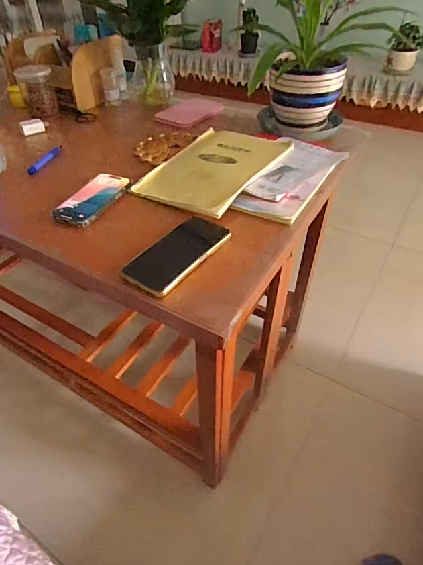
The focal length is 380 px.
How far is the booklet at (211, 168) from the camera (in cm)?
68.5
